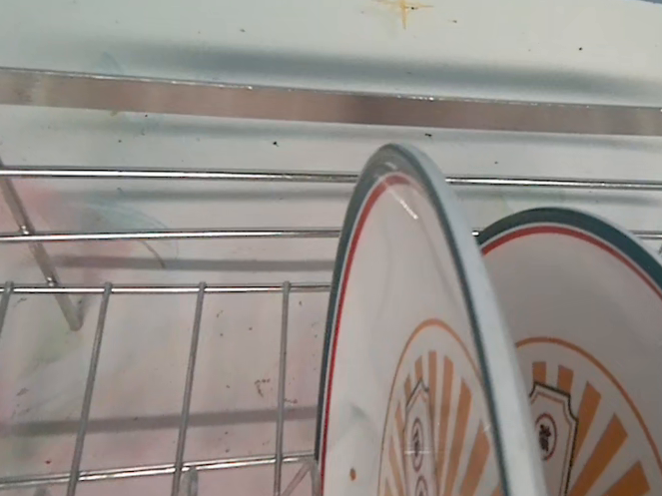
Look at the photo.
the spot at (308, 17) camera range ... 381 mm.
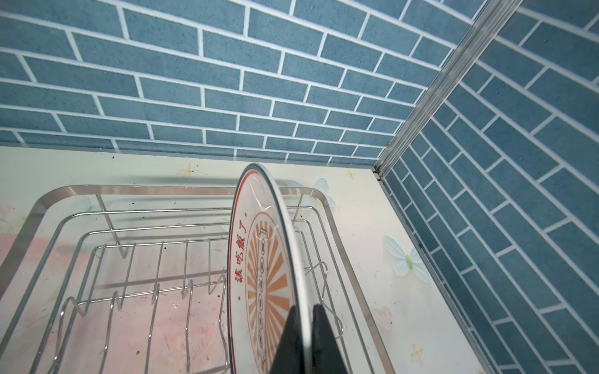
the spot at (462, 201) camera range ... 455 mm.
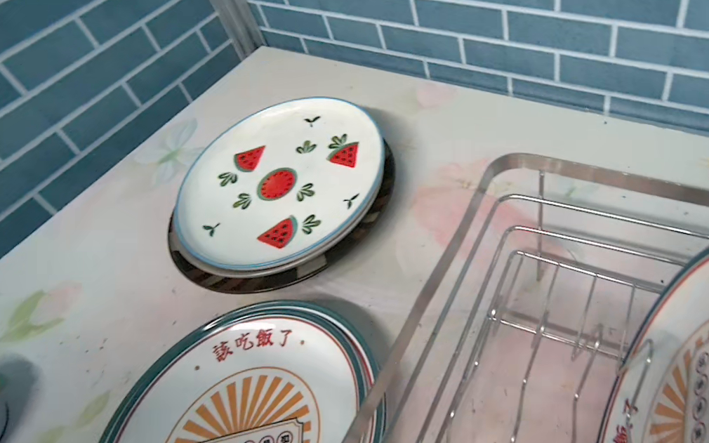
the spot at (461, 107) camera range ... 560 mm.
